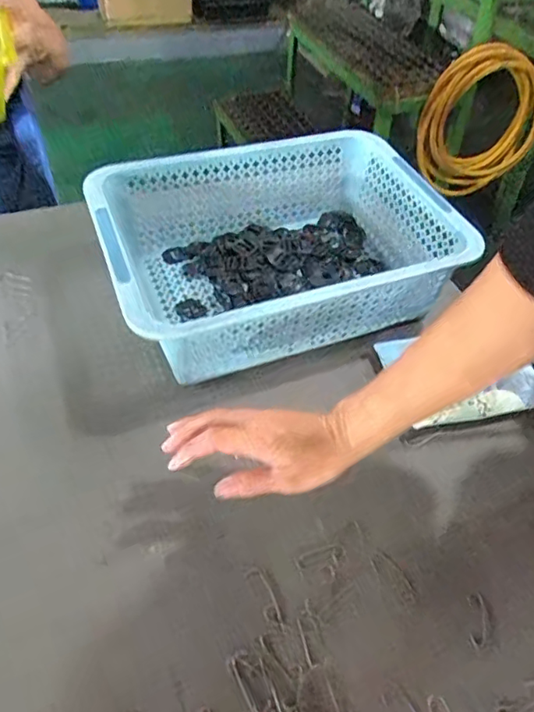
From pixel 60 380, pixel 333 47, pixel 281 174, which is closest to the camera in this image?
pixel 60 380

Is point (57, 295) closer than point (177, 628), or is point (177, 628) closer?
point (177, 628)

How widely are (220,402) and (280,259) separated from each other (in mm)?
239

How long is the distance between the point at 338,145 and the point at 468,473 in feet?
1.566

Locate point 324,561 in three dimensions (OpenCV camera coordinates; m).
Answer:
(0.050, 0.176, 0.491)

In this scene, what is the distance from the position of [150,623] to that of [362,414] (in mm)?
232

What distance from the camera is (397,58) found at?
2.547m

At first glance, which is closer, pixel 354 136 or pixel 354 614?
pixel 354 614

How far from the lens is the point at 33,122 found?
3.535ft

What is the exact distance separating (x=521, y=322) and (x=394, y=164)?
1.454 ft

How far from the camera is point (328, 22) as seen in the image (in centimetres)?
228.8

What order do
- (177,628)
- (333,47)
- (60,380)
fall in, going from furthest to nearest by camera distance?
(333,47) → (60,380) → (177,628)

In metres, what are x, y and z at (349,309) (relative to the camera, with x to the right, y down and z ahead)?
(0.091, -0.051, 0.609)

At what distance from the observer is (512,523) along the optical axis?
518 mm

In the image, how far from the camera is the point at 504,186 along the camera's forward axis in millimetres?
1648

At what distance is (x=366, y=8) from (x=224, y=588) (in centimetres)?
257.0

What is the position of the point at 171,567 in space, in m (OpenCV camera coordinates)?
(-0.078, 0.175, 0.485)

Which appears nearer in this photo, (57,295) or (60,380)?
(60,380)

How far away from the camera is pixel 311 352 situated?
642 millimetres

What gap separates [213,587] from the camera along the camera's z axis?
47.5 cm

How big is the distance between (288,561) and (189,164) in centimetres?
48.3

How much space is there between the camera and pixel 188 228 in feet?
2.488

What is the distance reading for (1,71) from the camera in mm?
695
